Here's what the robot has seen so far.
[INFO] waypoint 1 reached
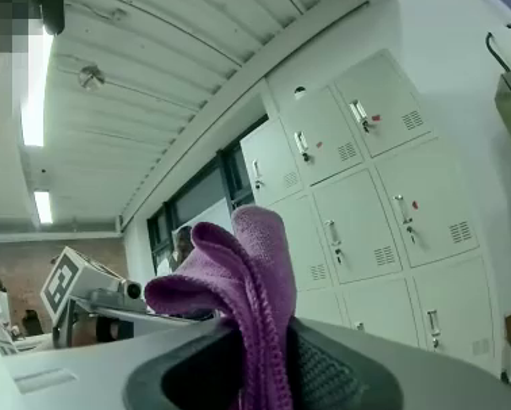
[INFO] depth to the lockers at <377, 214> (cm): 72
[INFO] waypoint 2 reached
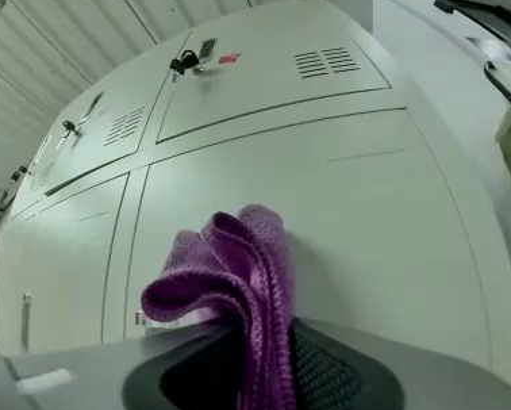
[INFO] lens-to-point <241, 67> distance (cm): 26
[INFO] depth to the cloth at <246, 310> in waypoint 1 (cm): 9
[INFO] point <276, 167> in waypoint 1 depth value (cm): 105
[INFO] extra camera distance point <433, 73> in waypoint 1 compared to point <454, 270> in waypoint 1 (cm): 37
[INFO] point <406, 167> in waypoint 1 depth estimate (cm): 66
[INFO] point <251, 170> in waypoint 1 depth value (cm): 115
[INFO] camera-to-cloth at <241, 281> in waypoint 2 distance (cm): 10
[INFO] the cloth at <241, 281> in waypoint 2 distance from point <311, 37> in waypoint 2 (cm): 34
